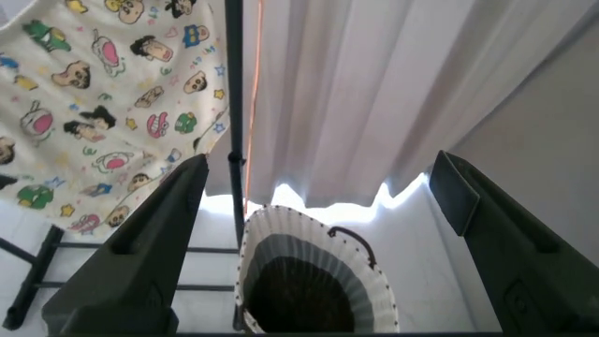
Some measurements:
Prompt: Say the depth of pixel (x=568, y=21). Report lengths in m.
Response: approx. 0.875 meters

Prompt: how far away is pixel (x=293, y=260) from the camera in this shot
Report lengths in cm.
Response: approx. 108.0 centimeters

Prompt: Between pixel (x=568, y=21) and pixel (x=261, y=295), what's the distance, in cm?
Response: approx. 127.6 centimeters

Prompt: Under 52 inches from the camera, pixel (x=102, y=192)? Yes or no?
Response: yes

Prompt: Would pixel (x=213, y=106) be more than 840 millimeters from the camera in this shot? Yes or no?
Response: no

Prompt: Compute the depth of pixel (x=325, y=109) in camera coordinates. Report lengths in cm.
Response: approx. 98.8 centimeters

